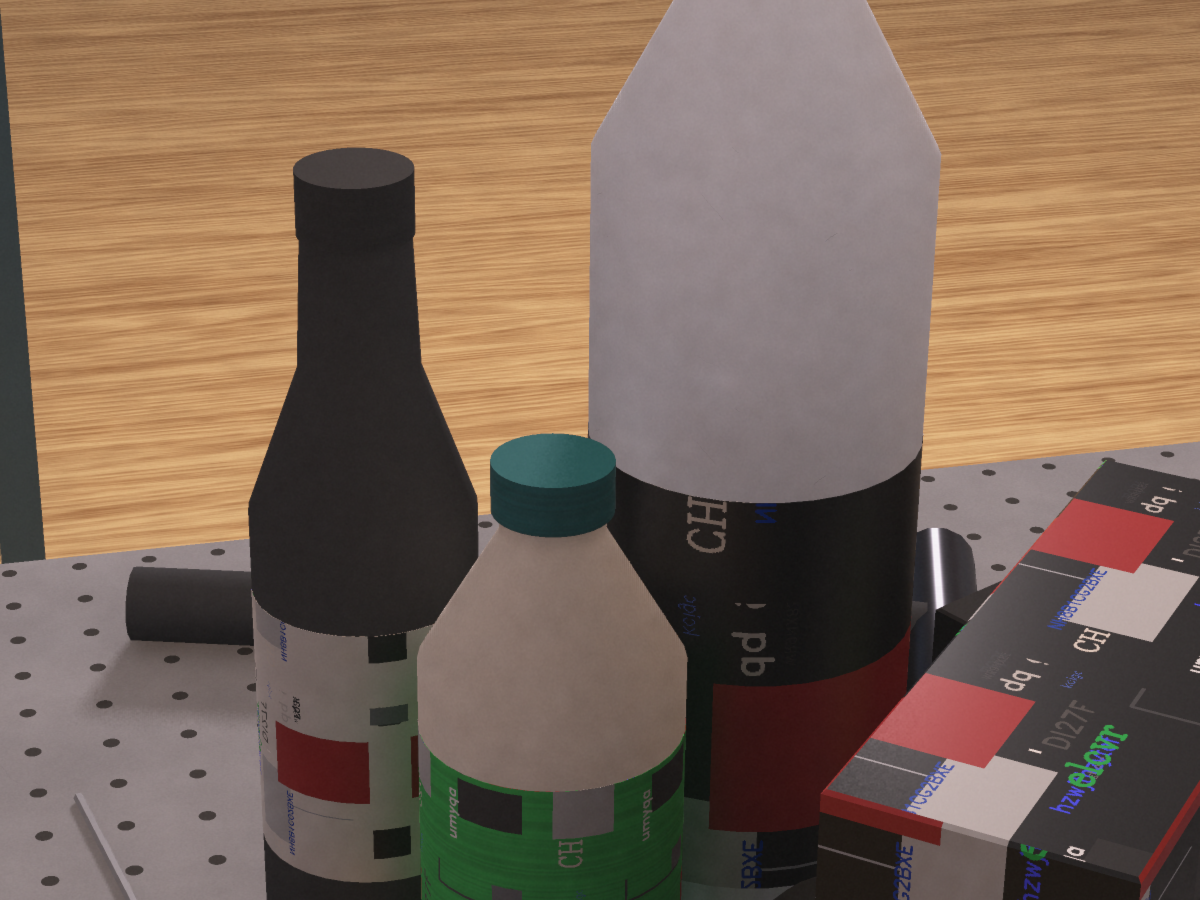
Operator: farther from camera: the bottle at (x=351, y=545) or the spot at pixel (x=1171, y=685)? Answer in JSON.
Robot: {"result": "bottle at (x=351, y=545)"}
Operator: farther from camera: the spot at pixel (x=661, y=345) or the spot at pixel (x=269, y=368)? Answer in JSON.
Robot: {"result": "spot at pixel (x=269, y=368)"}
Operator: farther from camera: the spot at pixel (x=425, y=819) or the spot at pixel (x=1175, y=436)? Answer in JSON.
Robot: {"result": "spot at pixel (x=1175, y=436)"}
